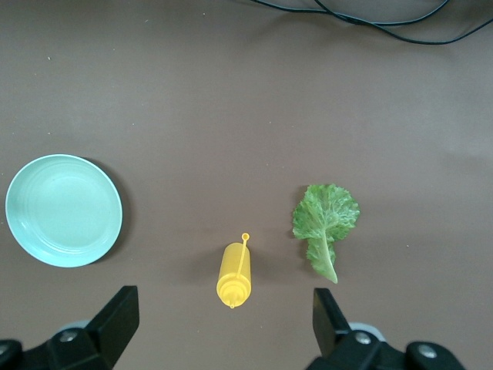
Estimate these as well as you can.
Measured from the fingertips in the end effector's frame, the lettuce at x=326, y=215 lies 15.2 cm right, 3.4 cm down and 35.9 cm forward.
